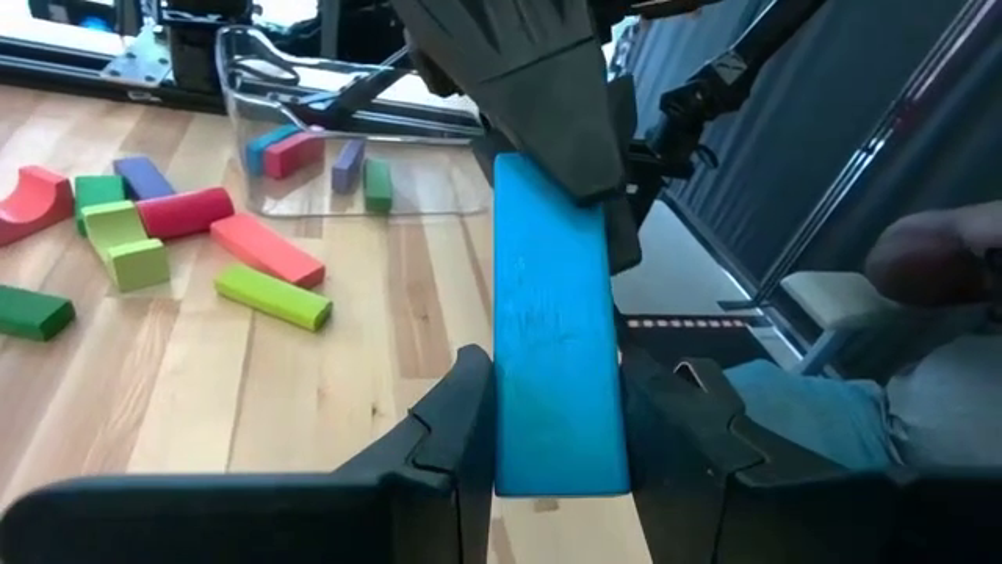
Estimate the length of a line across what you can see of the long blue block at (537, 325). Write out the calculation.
Actual size ≈ 2.3 cm
Endpoints: (495, 325), (612, 325)
Apparent size = 612 - 495 = 117 px
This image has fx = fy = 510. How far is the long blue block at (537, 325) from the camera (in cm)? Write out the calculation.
Distance from the camera = focal length × actual size / apparent size = 510 × 2.3 / 117 = 10.0 cm
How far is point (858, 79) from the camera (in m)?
1.76
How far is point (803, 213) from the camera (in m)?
2.00
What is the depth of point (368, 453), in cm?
6.3
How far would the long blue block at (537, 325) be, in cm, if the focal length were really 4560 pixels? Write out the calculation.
Distance from the camera = focal length × actual size / apparent size = 4560 × 2.3 / 117 = 89.6 cm
